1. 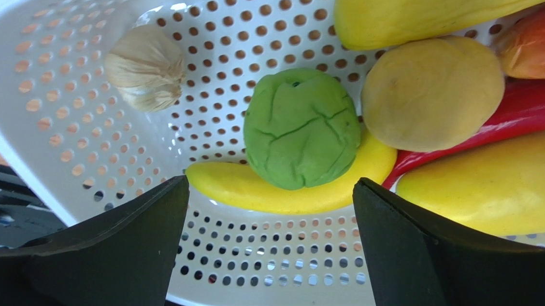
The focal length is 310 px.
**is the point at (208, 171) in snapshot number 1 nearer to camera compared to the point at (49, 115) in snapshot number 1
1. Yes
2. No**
2. No

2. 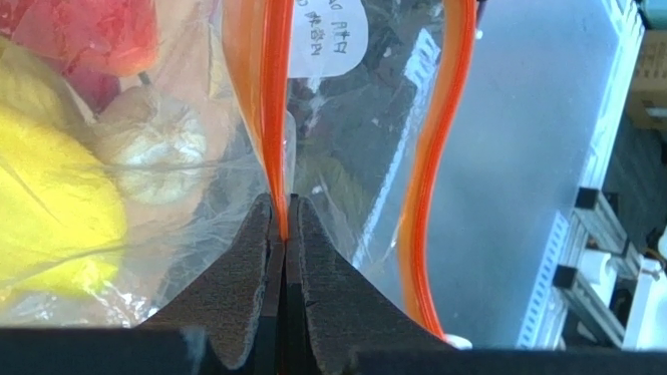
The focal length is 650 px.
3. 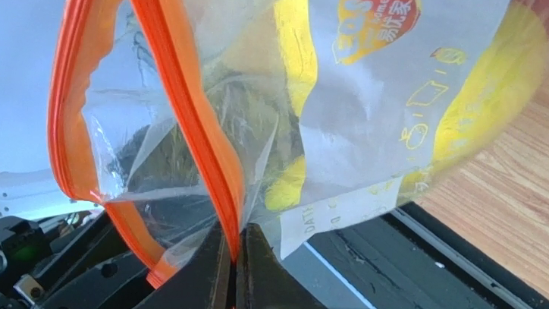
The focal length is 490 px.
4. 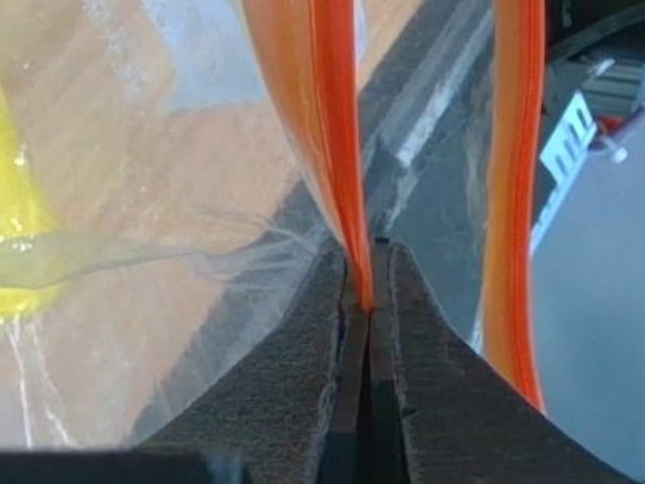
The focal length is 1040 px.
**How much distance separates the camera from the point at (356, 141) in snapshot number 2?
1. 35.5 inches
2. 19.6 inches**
2. 19.6 inches

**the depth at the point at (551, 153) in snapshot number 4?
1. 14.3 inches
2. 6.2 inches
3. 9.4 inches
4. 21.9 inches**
4. 21.9 inches

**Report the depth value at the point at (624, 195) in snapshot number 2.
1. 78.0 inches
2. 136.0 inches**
2. 136.0 inches

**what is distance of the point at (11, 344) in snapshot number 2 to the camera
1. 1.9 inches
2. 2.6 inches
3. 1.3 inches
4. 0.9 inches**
3. 1.3 inches

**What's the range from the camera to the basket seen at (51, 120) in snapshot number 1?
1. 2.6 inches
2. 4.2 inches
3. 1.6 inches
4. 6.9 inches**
4. 6.9 inches

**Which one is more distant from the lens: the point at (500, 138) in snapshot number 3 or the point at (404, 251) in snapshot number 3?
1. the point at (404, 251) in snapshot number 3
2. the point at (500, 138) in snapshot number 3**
1. the point at (404, 251) in snapshot number 3

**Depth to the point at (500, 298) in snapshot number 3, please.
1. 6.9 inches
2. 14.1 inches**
2. 14.1 inches

